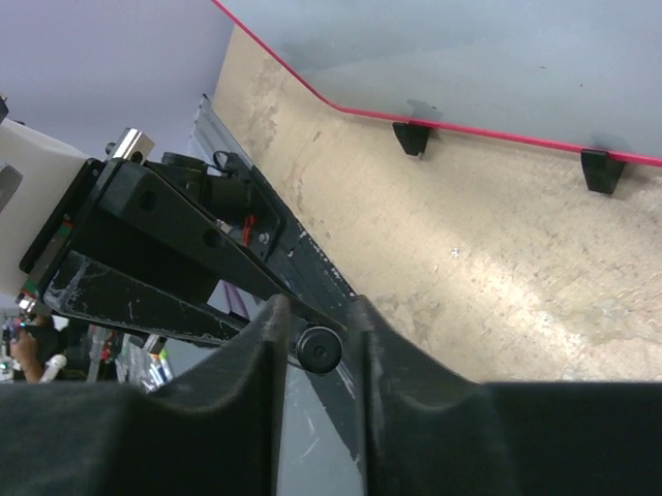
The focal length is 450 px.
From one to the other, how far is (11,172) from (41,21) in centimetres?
65.7

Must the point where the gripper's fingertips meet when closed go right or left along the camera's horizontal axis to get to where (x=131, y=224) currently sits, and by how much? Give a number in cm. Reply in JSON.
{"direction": "left", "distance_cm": 7.0}

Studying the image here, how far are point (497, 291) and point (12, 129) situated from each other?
28.1cm

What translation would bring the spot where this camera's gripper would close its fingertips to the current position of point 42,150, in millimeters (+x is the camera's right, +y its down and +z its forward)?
(-96, -62, 6)

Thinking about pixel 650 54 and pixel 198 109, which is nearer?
pixel 650 54

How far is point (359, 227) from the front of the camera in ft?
1.412

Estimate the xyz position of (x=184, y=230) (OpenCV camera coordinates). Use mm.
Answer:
(-59, -7, 181)

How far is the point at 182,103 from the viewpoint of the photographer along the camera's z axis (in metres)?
0.783

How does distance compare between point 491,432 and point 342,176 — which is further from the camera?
point 342,176

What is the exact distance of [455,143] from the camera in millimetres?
346

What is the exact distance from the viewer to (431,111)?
31.8cm

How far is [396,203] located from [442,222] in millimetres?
54

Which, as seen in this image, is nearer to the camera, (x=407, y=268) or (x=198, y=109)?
(x=407, y=268)

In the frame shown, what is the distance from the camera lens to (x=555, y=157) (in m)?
0.282

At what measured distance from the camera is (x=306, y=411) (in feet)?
1.537

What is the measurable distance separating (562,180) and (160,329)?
244mm

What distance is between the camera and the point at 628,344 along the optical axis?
241 mm

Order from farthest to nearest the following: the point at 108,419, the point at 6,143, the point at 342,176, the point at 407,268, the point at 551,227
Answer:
the point at 342,176, the point at 407,268, the point at 551,227, the point at 6,143, the point at 108,419

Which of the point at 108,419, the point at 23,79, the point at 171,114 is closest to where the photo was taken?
the point at 108,419

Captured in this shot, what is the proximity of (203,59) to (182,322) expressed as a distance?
68.6cm

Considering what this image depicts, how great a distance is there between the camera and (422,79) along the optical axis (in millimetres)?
281

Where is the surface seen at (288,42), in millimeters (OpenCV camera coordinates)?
(-34, -161, 352)

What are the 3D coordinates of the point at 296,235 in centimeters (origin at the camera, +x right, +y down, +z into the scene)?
(-4.0, -1.5, 51.5)

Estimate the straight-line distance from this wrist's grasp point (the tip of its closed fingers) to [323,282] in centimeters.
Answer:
31.9

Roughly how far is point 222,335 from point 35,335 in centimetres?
206.3

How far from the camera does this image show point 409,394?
0.068 meters

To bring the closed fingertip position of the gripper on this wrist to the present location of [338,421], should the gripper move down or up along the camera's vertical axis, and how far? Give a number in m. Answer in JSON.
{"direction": "down", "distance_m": 0.136}
